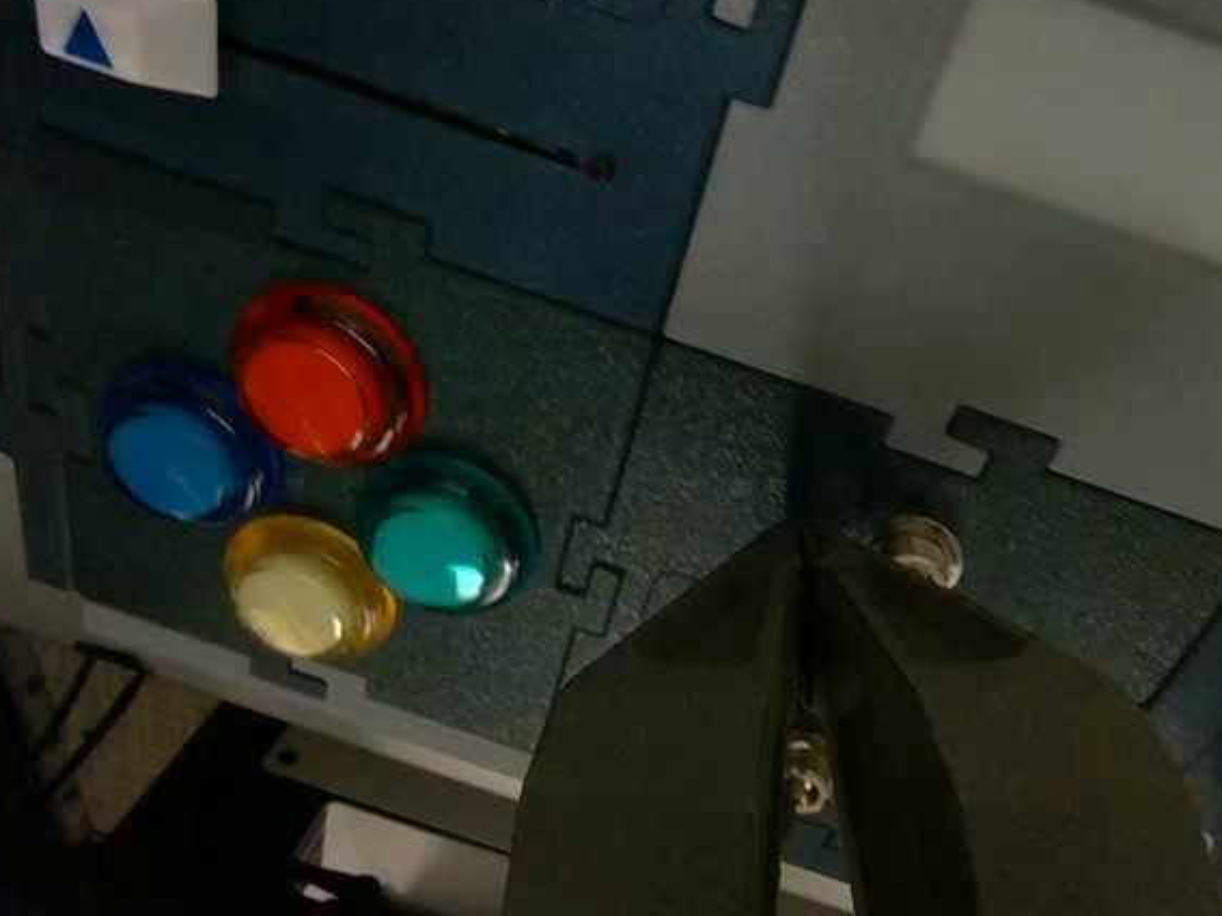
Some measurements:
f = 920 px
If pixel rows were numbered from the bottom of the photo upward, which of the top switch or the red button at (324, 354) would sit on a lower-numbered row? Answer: the red button
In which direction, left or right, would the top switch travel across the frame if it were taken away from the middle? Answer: left
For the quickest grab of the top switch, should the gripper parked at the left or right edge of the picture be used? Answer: left
